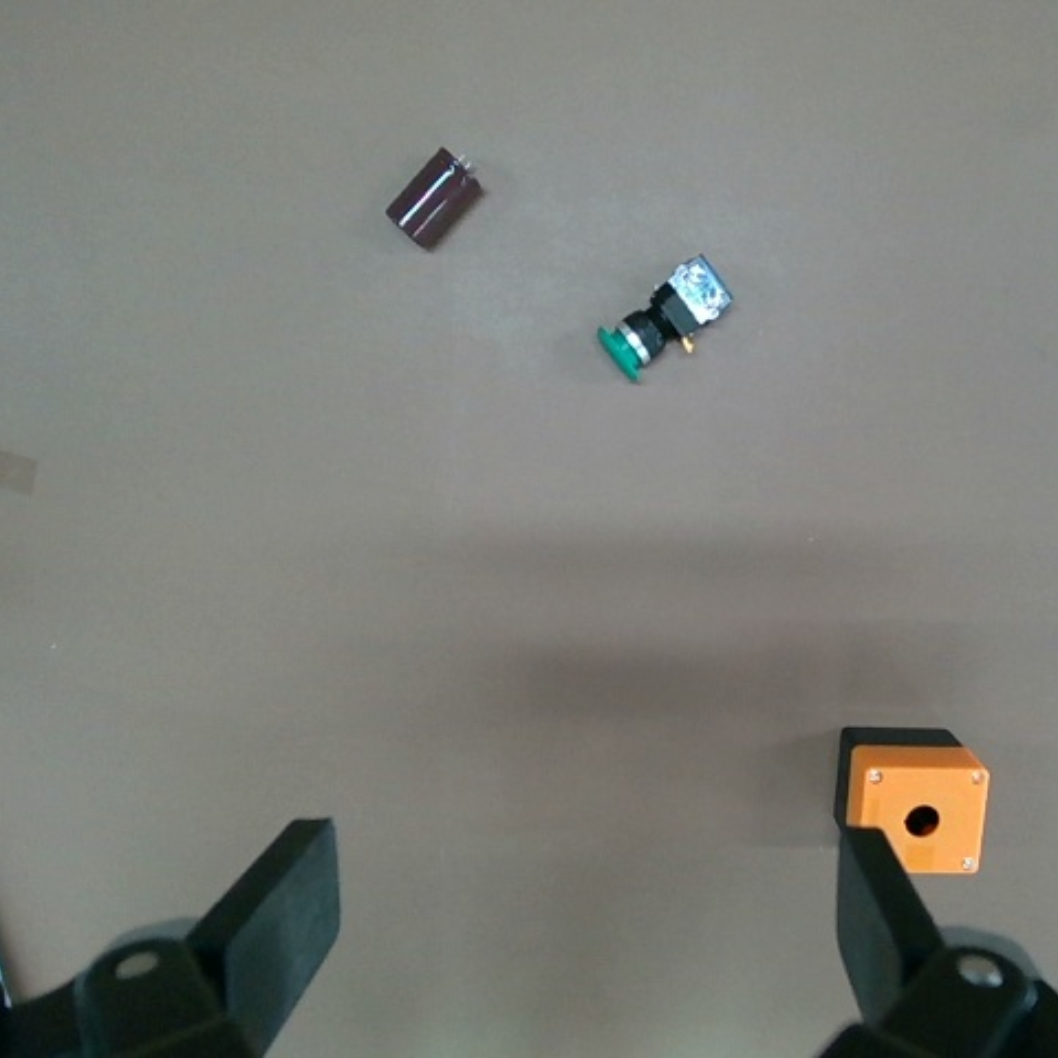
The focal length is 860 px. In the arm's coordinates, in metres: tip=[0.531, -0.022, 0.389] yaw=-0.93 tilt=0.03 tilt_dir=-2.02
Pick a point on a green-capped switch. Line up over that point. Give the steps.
Green-capped switch: at (657, 331)
Where the gripper would land: (619, 536)
Offset right in the picture ≈ 0.025 m
Offset up in the picture ≈ 0.127 m
Picture right, in the arm's axes = (cos(yaw), sin(yaw)) = (cos(-0.93), sin(-0.93)) = (0.598, -0.802)
Picture up, in the arm's axes = (-sin(yaw), cos(yaw)) = (0.802, 0.598)
Move = offset right × picture right + offset up × picture up = 0.025 × (0.598, -0.802) + 0.127 × (0.802, 0.598) = (0.117, 0.056) m
Target = tip + move = (0.531, -0.022) + (0.117, 0.056) = (0.648, 0.034) m
Length of the move = √(0.117² + 0.056²) = 0.130 m
Lined up before moving (within 0.02 m)? 0.130 ≥ 0.02, so no
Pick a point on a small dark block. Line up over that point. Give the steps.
Small dark block: at (435, 199)
Where the gripper would land: (619, 536)
Offset right in the picture ≈ -0.104 m
Offset up in the picture ≈ 0.204 m
Picture right, in the arm's axes = (cos(yaw), sin(yaw)) = (cos(-0.93), sin(-0.93)) = (0.598, -0.802)
Picture up, in the arm's axes = (-sin(yaw), cos(yaw)) = (0.802, 0.598)
Move = offset right × picture right + offset up × picture up = -0.104 × (0.598, -0.802) + 0.204 × (0.802, 0.598) = (0.101, 0.205) m
Target = tip + move = (0.531, -0.022) + (0.101, 0.205) = (0.632, 0.183) m
Length of the move = √(0.101² + 0.205²) = 0.229 m
Lined up before moving (within 0.02 m)? 0.229 ≥ 0.02, so no
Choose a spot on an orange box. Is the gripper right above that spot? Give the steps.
Orange box: at (913, 807)
Where the gripper would land: (619, 536)
Offset right in the picture ≈ 0.181 m
Offset up in the picture ≈ -0.164 m
Picture right, in the arm's axes = (cos(yaw), sin(yaw)) = (cos(-0.93), sin(-0.93)) = (0.598, -0.802)
Picture up, in the arm's axes = (-sin(yaw), cos(yaw)) = (0.802, 0.598)
Move = offset right × picture right + offset up × picture up = 0.181 × (0.598, -0.802) + (-0.164) × (0.802, 0.598) = (-0.023, -0.243) m
Target = tip + move = (0.531, -0.022) + (-0.023, -0.243) = (0.508, -0.265) m
Length of the move = √((-0.023)² + (-0.243)²) = 0.244 m
Lined up (within 0.02 m)? 0.244 ≥ 0.02, so no
